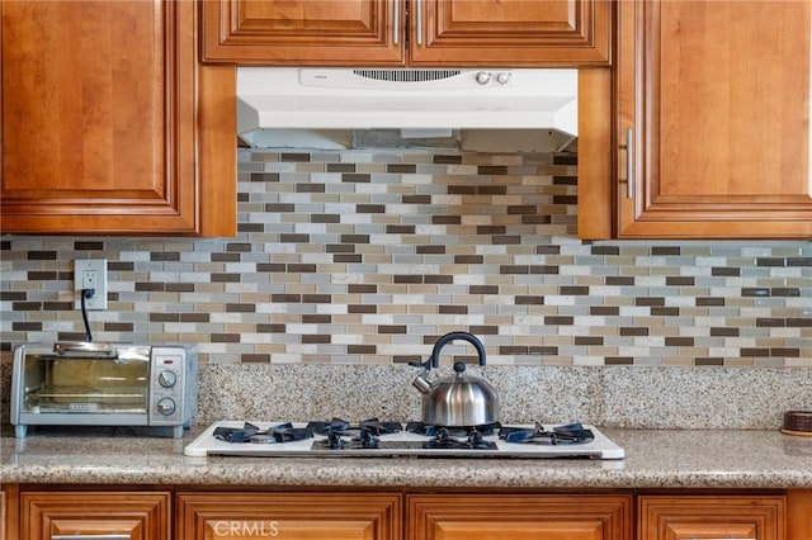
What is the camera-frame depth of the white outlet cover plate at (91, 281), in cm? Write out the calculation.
Edge pixels: (90, 259), (91, 310)
Physical span across the line of sight ~ 13.9 cm
Span in pixels = sqrt((91 - 90)**2 + (310 - 259)**2) = 51 px
Focal length ~ 860 px
Distance from the camera = focal length * physical span / span in pixels = 860 * 13.9 / 51 = 234.4 cm
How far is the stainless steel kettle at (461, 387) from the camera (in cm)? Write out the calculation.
Edge pixels: (454, 331), (454, 428)
Physical span across the line of sight ~ 22.5 cm
Span in pixels = 428 - 331 = 97 px
Distance from the camera = focal length * physical span / span in pixels = 860 * 22.5 / 97 = 199.5 cm
